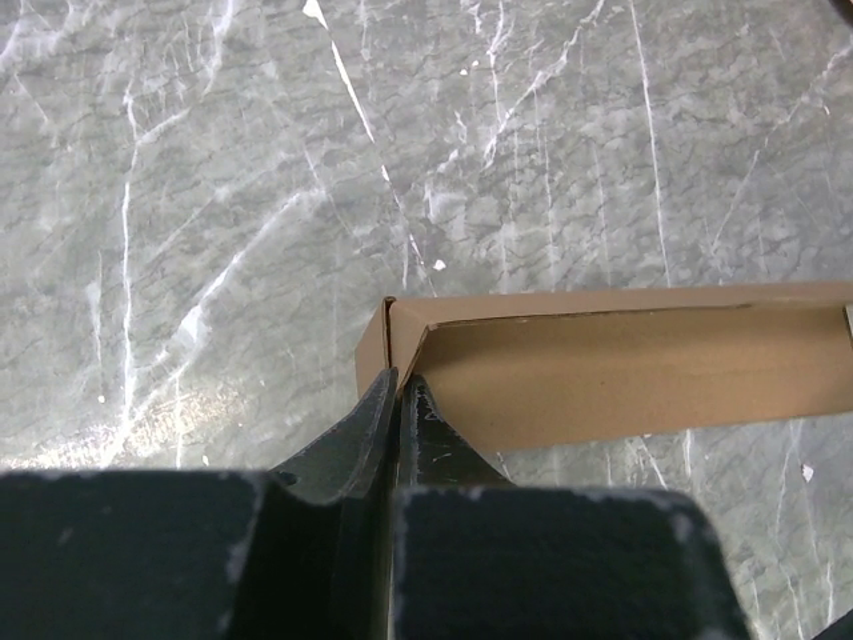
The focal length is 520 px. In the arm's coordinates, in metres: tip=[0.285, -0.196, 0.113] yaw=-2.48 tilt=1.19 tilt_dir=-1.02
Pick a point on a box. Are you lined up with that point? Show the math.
Box: pixel (528, 370)
Spot straight below the gripper: (355, 420)
Gap right in the image ≈ 0.041 m
Gap up in the image ≈ 0.009 m
Image right, in the arm's axes = (cos(yaw), sin(yaw)) = (cos(-2.48), sin(-2.48)) = (-0.789, -0.614)
Image up, in the arm's axes = (-sin(yaw), cos(yaw)) = (0.614, -0.789)
Move = gap right · image right + gap up · image up = 0.041 · (-0.789, -0.614) + 0.009 · (0.614, -0.789) = (-0.027, -0.032) m
Goal = tip + move = (0.285, -0.196) + (-0.027, -0.032) = (0.258, -0.228) m
Length of the move = √((-0.027)² + (-0.032)²) = 0.042 m
Lined up (within 0.02 m)? 0.042 ≥ 0.02, so no
